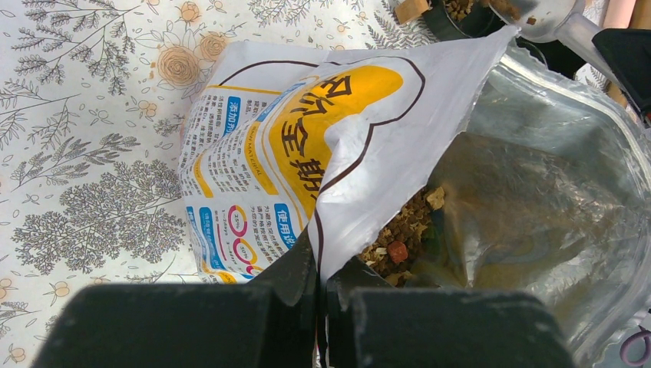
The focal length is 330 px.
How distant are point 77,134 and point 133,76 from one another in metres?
0.075

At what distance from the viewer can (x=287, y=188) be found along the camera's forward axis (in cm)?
16.2

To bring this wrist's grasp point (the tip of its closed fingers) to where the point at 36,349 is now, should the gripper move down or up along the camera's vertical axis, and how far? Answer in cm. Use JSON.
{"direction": "down", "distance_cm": 13.8}

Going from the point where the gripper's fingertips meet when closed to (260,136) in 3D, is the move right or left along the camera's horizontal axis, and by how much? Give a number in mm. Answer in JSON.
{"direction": "left", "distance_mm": 32}

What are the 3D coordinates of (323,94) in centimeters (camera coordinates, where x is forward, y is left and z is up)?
(14.1, 0.2, 4.0)

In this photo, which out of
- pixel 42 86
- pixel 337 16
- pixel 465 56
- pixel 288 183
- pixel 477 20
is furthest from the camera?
pixel 477 20

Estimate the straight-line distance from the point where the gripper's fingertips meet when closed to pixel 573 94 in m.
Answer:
0.139

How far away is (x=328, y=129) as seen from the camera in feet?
0.423

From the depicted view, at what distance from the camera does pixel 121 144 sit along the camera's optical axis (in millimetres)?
322

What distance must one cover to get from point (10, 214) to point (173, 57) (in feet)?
0.681

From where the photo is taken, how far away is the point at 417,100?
119 millimetres

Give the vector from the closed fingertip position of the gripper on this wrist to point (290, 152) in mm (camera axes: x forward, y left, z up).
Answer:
(1, 14, 34)

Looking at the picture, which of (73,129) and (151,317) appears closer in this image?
(151,317)

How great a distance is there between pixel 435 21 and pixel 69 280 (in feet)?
1.599

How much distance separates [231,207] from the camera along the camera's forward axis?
8.05 inches

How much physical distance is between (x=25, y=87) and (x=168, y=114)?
117mm

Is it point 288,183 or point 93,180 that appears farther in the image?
point 93,180

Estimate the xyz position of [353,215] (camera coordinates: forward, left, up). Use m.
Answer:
(0.099, -0.008, -0.009)

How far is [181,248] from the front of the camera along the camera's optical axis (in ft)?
1.148

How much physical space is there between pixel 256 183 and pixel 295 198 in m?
0.031

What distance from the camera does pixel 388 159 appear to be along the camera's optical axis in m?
0.108

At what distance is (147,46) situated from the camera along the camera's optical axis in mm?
321

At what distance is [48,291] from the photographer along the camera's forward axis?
313mm

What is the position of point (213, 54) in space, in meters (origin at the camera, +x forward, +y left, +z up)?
(0.342, 0.119, 0.138)

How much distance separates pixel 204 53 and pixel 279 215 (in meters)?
0.248

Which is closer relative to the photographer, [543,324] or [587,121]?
[543,324]

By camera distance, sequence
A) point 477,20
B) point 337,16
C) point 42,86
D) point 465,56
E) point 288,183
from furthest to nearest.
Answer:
point 477,20, point 337,16, point 42,86, point 288,183, point 465,56
